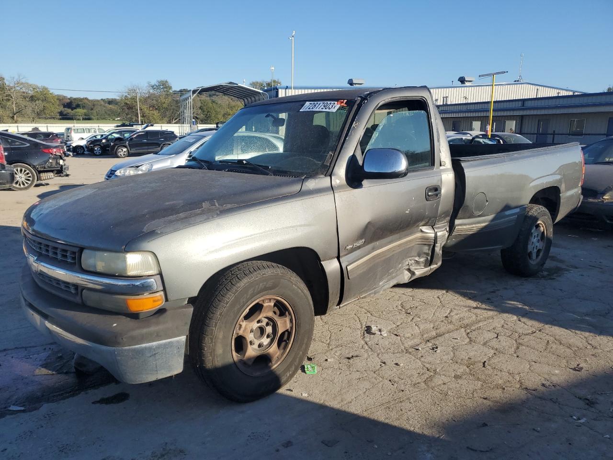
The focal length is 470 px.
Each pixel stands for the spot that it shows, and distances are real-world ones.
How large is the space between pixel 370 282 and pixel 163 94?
2931 inches

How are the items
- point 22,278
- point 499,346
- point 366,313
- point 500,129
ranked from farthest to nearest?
point 500,129 → point 366,313 → point 499,346 → point 22,278

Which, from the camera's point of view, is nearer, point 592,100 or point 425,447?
point 425,447

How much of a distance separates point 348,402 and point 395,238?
1377 mm

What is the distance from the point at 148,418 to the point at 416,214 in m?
2.51

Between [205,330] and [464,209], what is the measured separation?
2.87m

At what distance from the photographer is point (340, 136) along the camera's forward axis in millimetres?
3473

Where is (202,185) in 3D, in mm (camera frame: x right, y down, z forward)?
(-712, -308, 3227)

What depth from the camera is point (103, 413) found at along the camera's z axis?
9.77 ft

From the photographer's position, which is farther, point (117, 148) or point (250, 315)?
point (117, 148)

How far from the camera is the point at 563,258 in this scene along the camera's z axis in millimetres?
6359

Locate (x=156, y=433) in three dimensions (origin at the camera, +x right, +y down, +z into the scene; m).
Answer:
(-0.88, 1.20, 2.78)

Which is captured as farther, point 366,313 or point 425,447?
point 366,313

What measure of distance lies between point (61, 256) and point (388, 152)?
2.19m

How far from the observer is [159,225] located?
2.57m

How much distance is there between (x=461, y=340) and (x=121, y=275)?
2.80m

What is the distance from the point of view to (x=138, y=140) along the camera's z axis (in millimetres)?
27828

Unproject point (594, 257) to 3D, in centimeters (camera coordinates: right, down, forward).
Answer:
(395, 37, 645)

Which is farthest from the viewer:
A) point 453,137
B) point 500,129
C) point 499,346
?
point 500,129

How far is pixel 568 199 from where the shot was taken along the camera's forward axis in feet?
19.1

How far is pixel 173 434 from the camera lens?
276cm

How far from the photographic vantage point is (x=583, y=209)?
747 cm

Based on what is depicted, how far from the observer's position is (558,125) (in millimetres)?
31625
